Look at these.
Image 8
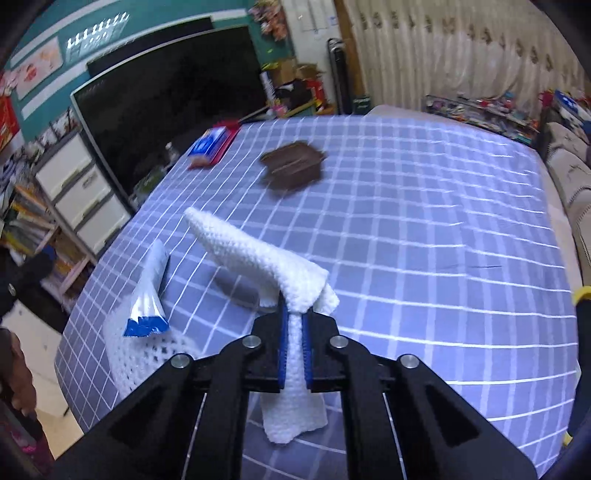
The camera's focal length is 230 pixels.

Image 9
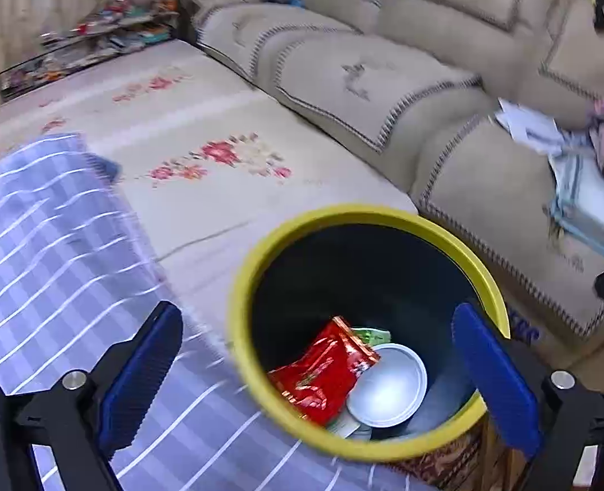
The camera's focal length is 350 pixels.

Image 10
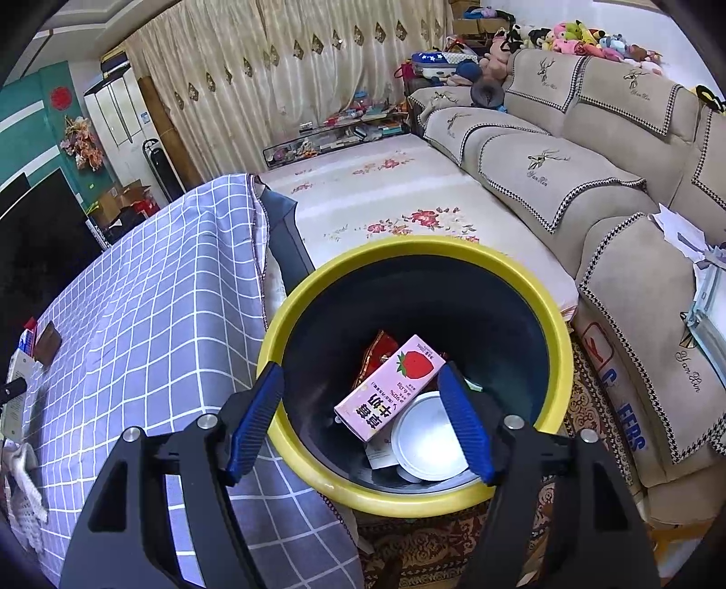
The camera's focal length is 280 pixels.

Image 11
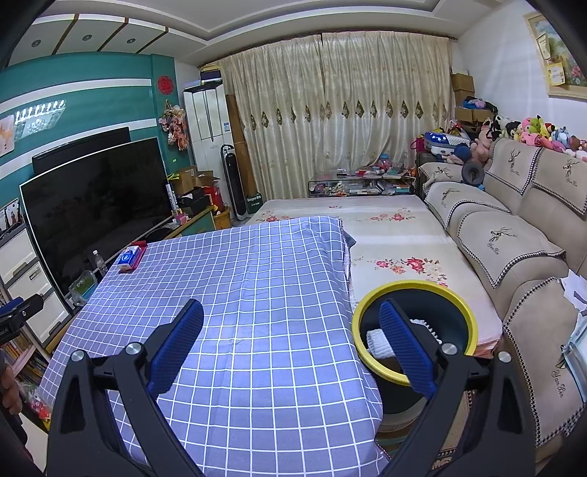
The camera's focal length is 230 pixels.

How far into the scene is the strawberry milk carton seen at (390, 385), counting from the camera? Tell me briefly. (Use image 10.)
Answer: I'd say 269 mm.
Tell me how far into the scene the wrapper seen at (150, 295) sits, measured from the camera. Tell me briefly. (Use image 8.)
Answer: It's about 162 mm away.
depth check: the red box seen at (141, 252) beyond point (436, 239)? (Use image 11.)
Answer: No.
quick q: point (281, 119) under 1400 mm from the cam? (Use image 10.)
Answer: No.
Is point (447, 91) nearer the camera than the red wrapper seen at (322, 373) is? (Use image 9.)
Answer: No.
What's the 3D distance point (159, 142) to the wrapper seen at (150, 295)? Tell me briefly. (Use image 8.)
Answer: Looks like 1461 mm.
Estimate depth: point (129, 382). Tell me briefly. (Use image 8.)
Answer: About 123 mm.
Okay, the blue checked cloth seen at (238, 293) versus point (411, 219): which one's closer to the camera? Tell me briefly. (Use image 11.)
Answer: That's the blue checked cloth seen at (238, 293).
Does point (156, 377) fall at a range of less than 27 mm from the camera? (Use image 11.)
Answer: No.
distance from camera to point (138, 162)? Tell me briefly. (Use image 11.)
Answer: 1578 mm.
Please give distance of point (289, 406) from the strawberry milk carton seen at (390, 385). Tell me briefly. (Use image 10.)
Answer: Roughly 113 mm in a straight line.
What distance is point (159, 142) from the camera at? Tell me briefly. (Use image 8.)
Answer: About 1200 mm.
